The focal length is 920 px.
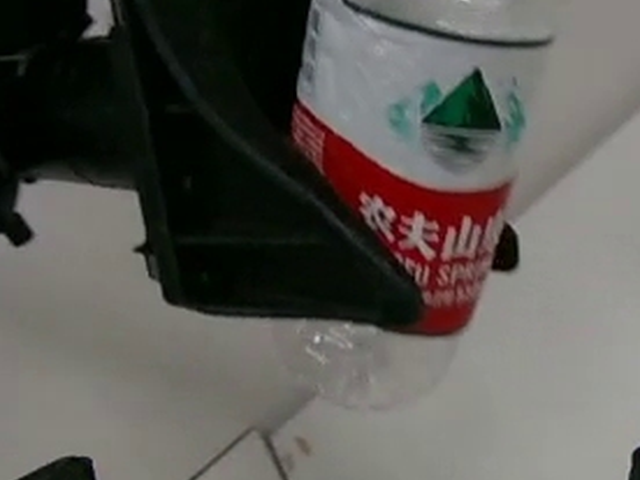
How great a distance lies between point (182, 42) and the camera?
0.263 meters

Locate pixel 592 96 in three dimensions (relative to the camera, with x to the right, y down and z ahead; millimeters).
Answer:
(247, -129, 831)

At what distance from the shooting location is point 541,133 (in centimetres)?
83.1

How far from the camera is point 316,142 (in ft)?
0.852

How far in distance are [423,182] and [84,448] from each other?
0.662 m

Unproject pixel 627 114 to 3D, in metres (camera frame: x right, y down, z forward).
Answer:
(0.285, -0.115, 0.848)

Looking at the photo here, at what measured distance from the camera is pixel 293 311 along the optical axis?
0.894ft

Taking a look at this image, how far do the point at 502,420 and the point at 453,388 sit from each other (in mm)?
67

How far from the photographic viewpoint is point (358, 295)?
0.258 meters

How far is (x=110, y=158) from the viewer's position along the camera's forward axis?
323 mm

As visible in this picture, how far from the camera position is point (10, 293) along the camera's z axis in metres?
0.756

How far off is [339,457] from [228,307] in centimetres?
50.6

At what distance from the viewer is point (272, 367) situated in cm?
84.5

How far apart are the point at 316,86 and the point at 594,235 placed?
0.548 m

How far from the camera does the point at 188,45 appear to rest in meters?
0.264

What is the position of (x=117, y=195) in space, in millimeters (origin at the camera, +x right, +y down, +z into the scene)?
(-158, -33, 747)

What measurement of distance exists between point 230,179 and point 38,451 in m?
0.621
